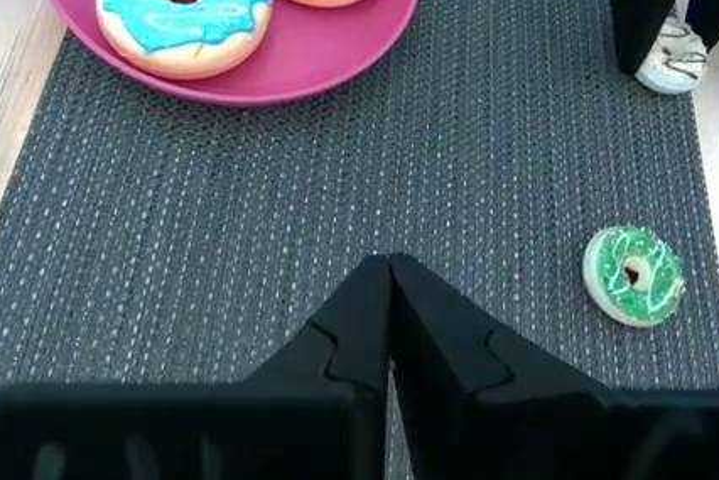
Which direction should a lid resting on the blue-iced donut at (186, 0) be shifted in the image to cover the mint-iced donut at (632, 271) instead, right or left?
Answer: Right
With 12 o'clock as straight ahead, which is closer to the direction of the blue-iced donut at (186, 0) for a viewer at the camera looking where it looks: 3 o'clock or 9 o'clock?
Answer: 9 o'clock
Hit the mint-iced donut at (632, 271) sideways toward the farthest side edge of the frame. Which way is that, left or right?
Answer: Left
